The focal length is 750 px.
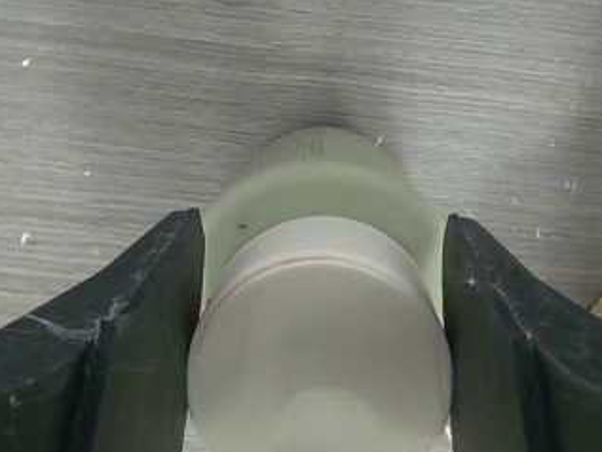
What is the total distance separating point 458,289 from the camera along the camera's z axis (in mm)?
124

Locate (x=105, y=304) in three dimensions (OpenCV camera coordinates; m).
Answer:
(-0.026, 0.010, 0.100)

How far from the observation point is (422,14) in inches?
10.53

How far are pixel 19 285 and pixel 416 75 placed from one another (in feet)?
0.56

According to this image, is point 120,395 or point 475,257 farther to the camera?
point 475,257

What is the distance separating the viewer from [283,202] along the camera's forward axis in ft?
0.51

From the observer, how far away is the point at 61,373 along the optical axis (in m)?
0.08

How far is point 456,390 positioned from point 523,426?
0.04m

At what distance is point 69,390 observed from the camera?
0.07 m

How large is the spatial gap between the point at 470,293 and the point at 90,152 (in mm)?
195

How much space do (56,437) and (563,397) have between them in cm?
4.7

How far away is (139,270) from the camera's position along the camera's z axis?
0.11 m

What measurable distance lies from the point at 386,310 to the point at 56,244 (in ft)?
0.62

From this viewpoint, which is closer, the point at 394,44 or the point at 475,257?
the point at 475,257

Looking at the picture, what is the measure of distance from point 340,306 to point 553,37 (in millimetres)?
189

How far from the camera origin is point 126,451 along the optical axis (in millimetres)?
95

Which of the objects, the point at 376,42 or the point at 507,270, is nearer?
the point at 507,270

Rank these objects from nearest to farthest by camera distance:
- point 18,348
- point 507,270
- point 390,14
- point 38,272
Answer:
point 18,348, point 507,270, point 390,14, point 38,272

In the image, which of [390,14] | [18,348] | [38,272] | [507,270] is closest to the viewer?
[18,348]

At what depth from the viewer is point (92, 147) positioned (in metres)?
0.28

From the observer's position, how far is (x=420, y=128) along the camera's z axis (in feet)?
0.91

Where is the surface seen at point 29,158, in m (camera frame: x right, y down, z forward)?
(-0.100, -0.025, 0.276)

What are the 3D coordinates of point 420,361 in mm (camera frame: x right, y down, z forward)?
(20, 23, 129)
